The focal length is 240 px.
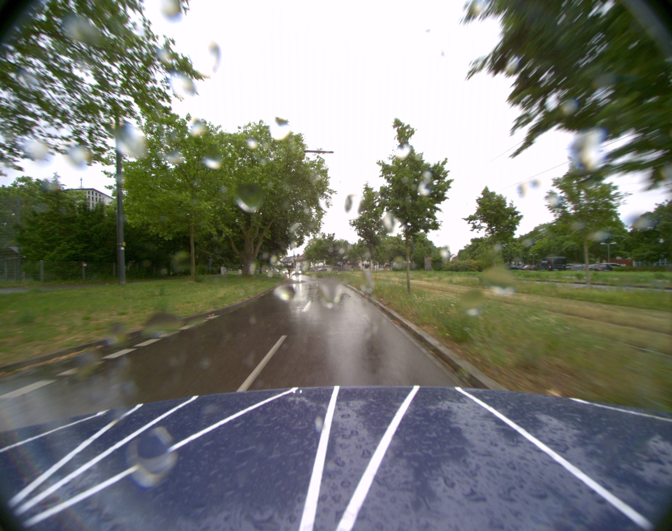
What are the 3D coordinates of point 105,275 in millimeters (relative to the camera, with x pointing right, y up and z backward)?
(-18193, -580, -18501)

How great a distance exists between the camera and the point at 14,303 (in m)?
7.83

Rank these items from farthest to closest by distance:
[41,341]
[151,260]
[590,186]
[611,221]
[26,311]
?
[151,260] > [611,221] > [26,311] > [41,341] > [590,186]

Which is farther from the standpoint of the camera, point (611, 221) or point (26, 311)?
point (611, 221)

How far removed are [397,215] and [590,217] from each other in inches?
404

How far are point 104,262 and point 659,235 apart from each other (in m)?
59.3

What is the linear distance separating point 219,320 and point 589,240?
1705 cm

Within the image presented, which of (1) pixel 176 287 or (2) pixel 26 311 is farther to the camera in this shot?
(1) pixel 176 287

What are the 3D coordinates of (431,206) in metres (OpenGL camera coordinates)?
(3.73, 2.43, -9.38)

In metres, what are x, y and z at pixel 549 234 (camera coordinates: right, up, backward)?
(11.25, 1.80, -12.49)

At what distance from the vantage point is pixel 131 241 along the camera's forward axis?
1990cm

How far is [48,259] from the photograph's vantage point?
1505cm

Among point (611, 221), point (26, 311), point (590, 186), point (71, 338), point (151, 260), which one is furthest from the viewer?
point (151, 260)

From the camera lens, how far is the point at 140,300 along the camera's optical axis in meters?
10.00

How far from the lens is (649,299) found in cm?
880

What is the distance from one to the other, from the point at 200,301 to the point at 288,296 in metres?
4.84

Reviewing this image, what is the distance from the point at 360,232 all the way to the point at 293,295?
5.99 m

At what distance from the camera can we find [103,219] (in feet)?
61.5

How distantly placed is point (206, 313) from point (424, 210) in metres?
8.89

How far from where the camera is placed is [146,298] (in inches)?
420

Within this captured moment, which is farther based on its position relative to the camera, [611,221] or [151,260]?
[151,260]

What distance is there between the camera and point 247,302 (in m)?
11.9

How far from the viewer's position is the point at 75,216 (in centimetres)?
1701
